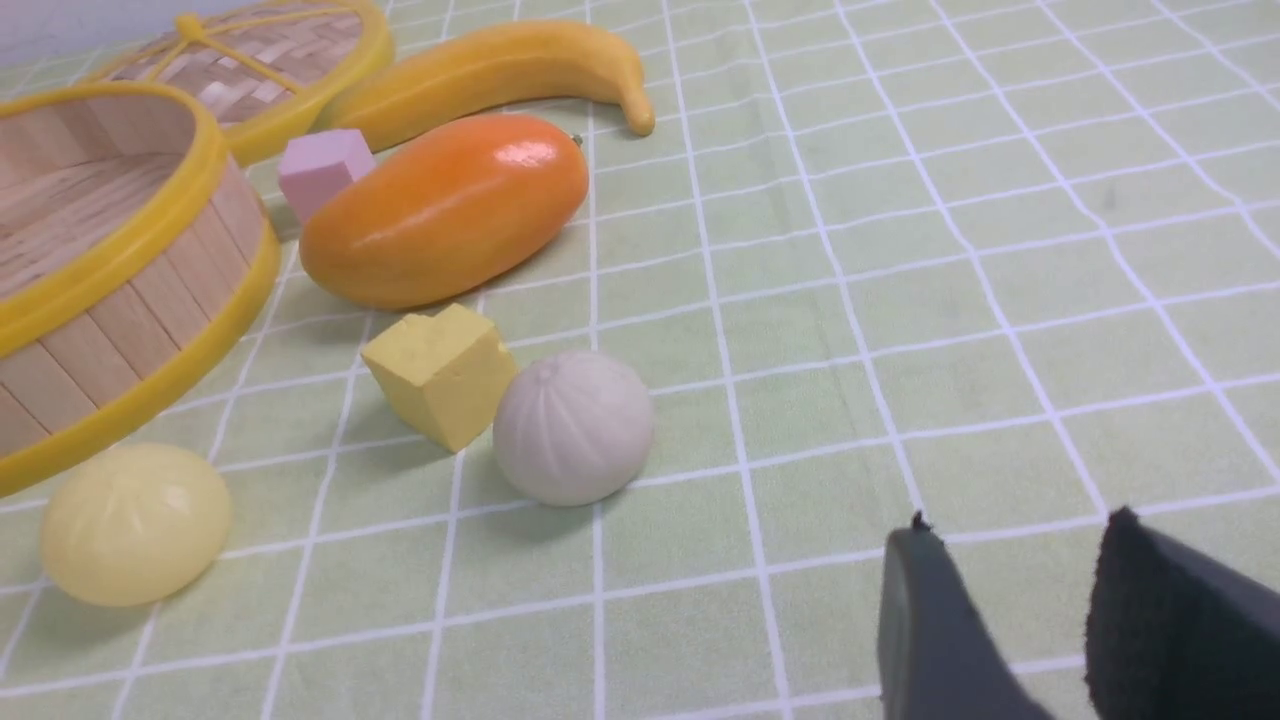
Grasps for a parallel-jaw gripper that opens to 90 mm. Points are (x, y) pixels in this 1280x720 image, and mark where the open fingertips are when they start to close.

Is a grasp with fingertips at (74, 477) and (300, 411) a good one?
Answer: No

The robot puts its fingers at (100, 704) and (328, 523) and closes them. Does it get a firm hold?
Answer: No

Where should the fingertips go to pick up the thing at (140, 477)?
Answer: [[47, 630], [257, 466]]

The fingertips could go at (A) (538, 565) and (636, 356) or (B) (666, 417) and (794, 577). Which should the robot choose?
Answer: A

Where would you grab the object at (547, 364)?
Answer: [[458, 509], [697, 394]]

